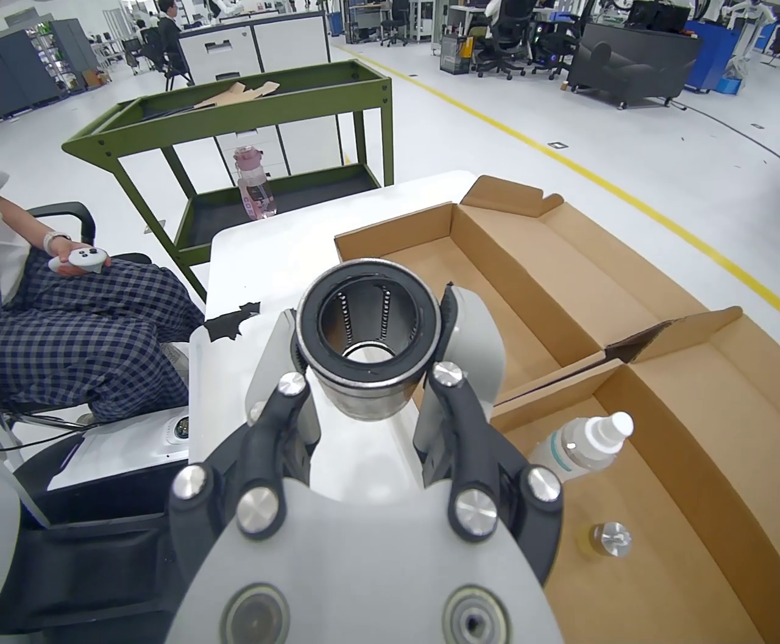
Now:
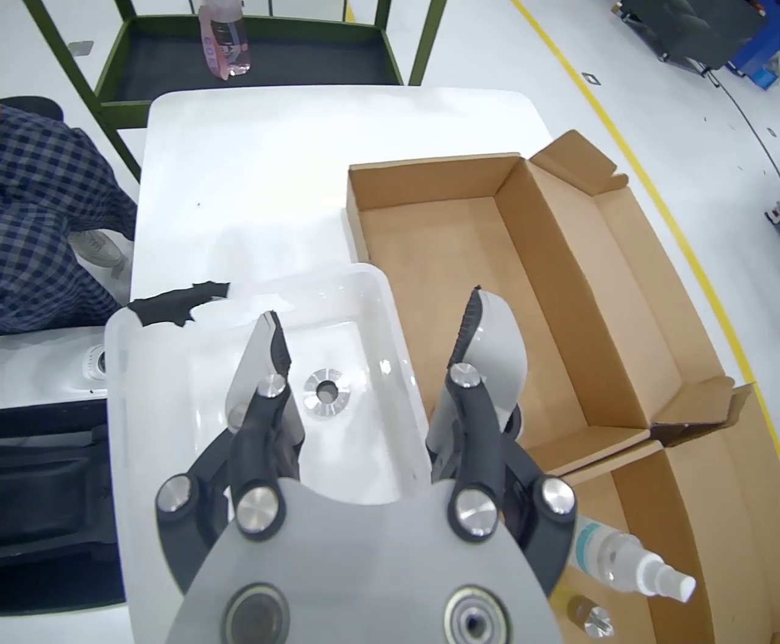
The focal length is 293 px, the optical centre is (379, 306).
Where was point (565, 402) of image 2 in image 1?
[542, 363]
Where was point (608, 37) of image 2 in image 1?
[562, 110]
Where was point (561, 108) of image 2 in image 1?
[533, 173]
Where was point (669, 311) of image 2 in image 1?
[633, 278]
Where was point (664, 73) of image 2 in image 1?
[628, 117]
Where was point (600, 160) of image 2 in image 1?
[525, 190]
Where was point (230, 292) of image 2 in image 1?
[261, 308]
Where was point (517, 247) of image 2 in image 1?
[474, 262]
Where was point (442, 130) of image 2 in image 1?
[406, 206]
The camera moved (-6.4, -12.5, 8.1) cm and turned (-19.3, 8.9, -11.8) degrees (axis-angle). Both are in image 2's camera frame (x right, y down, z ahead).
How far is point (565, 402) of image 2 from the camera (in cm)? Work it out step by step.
Same point in image 1: (542, 363)
Lens distortion: too large to triangulate
Depth by eye: about 30.6 cm
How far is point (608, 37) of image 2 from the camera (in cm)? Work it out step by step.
Same point in image 1: (562, 110)
Lens distortion: too large to triangulate
Depth by eye: about 201.9 cm
